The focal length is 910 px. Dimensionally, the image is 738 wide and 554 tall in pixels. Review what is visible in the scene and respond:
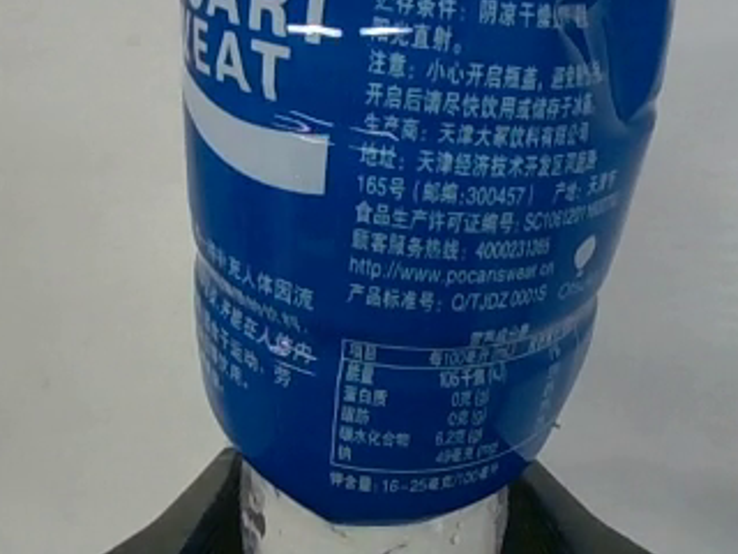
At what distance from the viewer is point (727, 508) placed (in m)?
0.257

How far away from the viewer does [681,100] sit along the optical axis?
269 mm

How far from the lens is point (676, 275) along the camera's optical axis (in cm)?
26.6

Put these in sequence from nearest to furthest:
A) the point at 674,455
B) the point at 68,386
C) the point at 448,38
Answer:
the point at 448,38, the point at 674,455, the point at 68,386

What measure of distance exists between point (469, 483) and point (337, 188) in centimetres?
4.3

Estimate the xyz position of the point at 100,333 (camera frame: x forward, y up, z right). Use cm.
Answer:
(35.2, -2.2, -10.4)

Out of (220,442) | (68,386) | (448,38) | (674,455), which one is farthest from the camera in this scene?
(68,386)

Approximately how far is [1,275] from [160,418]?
0.317 feet

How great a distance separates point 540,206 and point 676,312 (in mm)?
183

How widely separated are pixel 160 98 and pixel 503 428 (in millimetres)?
266

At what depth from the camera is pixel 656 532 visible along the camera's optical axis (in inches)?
10.40

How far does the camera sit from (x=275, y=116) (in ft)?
0.312

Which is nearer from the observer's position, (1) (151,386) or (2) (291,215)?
(2) (291,215)

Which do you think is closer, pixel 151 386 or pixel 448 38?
pixel 448 38

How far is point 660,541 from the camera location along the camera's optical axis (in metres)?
0.263

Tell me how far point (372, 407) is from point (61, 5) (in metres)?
0.313

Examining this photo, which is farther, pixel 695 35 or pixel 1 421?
pixel 1 421

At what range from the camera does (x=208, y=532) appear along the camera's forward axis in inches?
4.41

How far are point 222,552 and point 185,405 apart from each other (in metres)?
0.223

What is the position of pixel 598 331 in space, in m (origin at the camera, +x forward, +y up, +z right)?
(0.275, -0.017, 0.070)

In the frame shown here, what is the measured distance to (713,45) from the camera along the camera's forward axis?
0.872 feet

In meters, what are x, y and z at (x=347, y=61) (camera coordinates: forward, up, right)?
(0.091, 0.021, -0.002)

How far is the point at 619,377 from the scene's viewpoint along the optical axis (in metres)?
0.271
